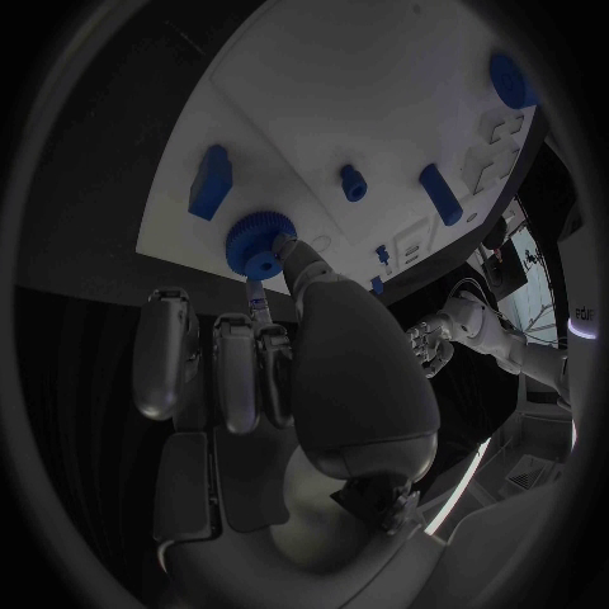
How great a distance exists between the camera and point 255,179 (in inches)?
3.49

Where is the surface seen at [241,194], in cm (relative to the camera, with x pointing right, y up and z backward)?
(-3.5, 5.4, -9.4)

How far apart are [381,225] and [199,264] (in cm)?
16.5

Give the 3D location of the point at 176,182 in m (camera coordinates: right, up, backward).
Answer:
(-0.067, 0.053, -0.070)

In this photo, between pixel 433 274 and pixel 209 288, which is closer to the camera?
pixel 209 288

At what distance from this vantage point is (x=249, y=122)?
58 millimetres

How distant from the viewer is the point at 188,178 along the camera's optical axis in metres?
0.072

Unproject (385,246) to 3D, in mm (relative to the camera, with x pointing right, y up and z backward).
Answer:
(113, 61, -206)

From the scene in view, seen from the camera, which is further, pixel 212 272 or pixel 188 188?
pixel 212 272

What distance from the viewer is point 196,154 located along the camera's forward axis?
6.4cm

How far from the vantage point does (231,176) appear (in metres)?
0.063

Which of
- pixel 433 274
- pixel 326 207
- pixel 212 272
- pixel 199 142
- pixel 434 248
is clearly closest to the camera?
pixel 199 142

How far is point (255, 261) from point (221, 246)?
3.2 cm

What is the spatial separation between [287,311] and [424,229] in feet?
0.792

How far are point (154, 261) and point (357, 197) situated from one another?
154 mm

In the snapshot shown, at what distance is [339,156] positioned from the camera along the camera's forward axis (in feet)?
0.262

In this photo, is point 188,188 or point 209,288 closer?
point 188,188

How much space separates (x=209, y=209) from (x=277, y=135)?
0.041m

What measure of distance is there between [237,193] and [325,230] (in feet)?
0.272

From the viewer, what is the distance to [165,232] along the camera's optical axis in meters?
0.092

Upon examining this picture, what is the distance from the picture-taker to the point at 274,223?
0.109 metres

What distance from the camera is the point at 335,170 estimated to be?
87 millimetres

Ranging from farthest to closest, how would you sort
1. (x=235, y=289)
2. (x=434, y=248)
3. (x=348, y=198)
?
1. (x=434, y=248)
2. (x=235, y=289)
3. (x=348, y=198)
